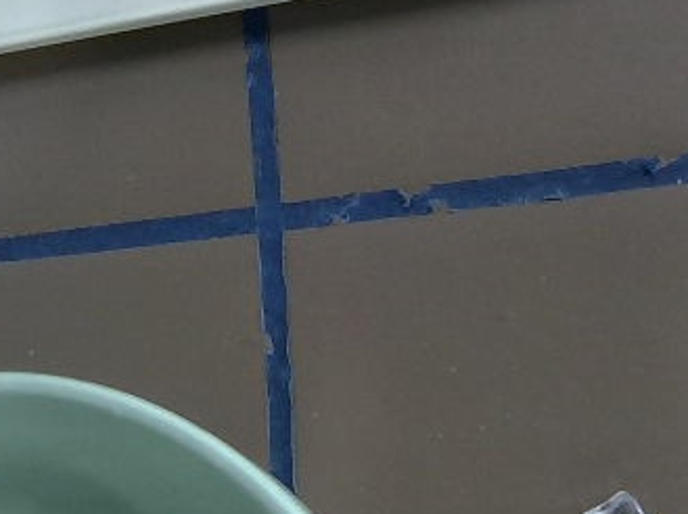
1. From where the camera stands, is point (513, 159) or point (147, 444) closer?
point (147, 444)
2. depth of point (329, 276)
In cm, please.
33.6 centimeters
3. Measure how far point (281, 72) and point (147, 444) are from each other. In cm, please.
19.2 centimeters
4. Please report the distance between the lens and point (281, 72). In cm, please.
34.9 centimeters
